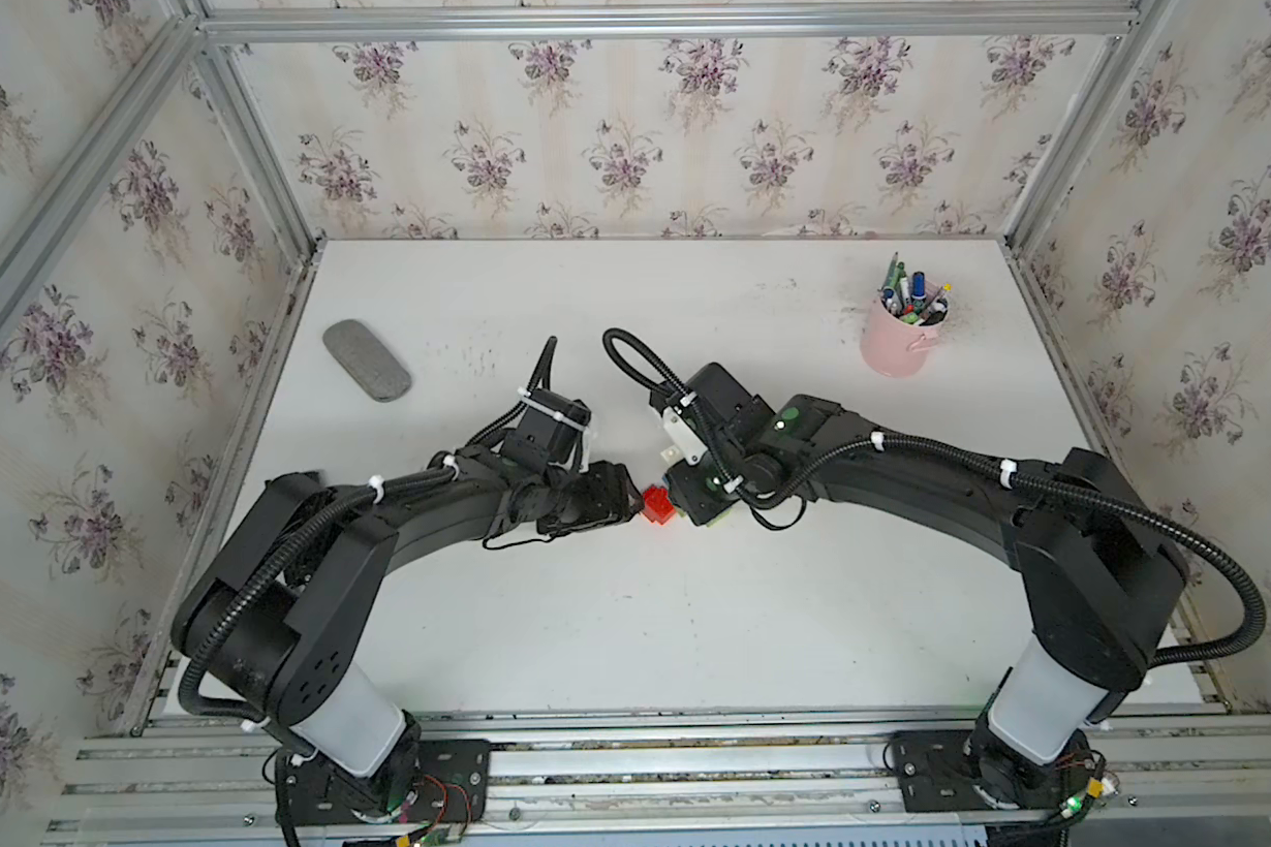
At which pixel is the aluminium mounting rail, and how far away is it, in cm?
(703, 767), 76.1 cm
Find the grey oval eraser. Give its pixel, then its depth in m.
(348, 340), 1.049 m
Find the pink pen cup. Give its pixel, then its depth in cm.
(900, 330), 98.1 cm
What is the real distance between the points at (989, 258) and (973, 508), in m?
0.832
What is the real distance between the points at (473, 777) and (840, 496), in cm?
46.6
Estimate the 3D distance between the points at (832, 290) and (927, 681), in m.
0.555
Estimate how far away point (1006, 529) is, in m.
0.480
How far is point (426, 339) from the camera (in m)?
1.094
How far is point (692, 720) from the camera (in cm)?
79.5
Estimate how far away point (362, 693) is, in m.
0.568
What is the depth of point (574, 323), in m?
1.113
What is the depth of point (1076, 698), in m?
0.544
